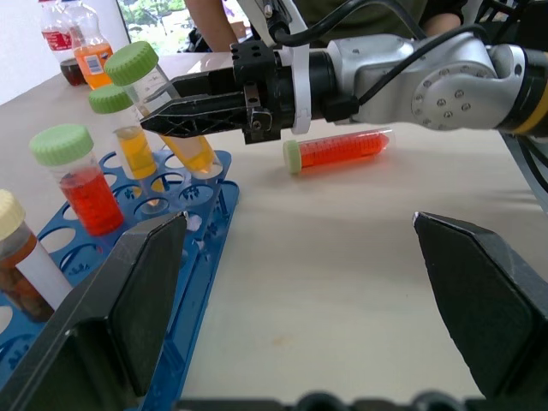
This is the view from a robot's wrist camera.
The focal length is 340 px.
Depth of the spot at [134, 110] from the viewer, in inches? Leave out the unit.
10.7

Out of the spot at [183, 125] and the spot at [495, 299], which one is the farther away?
spot at [183, 125]

What's the camera's distance to the spot at [362, 66], in inches? Leave out the unit.
8.8

What is the depth value of the spot at [152, 164], in inches? Leave out the unit.
12.0

How far from the camera would you say the spot at [501, 139] is, in inches? Leave out the unit.
14.3

